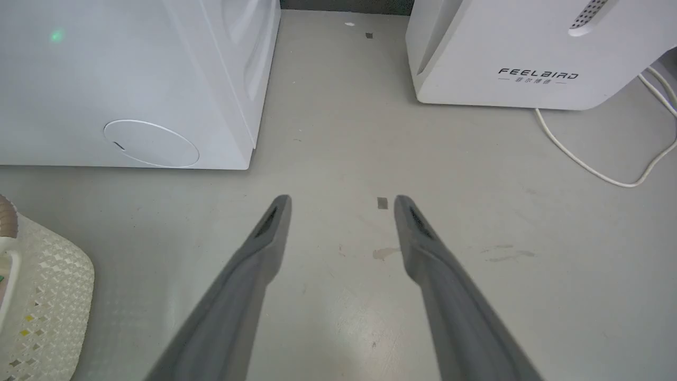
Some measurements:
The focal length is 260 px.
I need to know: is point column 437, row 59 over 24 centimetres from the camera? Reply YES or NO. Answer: YES
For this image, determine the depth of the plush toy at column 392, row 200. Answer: I can't find the plush toy in this picture.
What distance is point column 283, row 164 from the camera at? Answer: 45.0 centimetres from the camera.
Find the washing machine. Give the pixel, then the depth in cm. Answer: column 131, row 79, 24.8 centimetres
